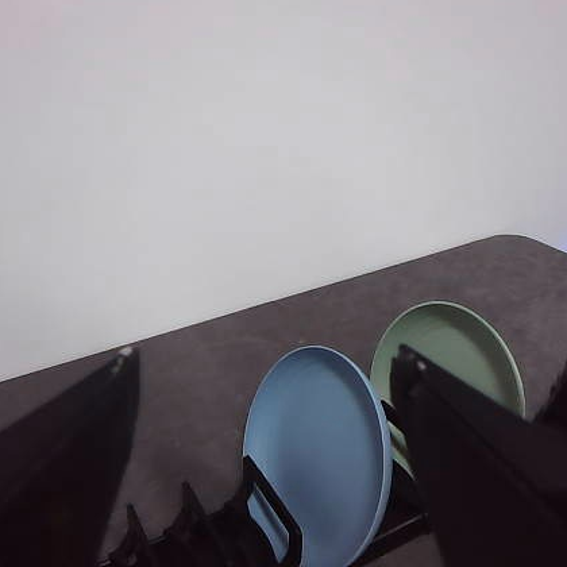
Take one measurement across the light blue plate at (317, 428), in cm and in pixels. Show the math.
Actual span ≈ 19.0 cm
Edge pixels: (278, 361), (370, 540)
Span in pixels = sqrt((370 - 278)^2 + (540 - 361)^2) = 201 px
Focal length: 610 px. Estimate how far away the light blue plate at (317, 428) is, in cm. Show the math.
Depth = focal length * actual span / span in pixels = 610 * 19.0 / 201 = 57.7 cm
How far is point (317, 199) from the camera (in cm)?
96.2
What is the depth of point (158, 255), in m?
0.884
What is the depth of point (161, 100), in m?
0.788
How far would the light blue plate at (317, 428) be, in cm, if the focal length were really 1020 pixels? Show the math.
Depth = focal length * actual span / span in pixels = 1020 * 19.0 / 201 = 96.4 cm
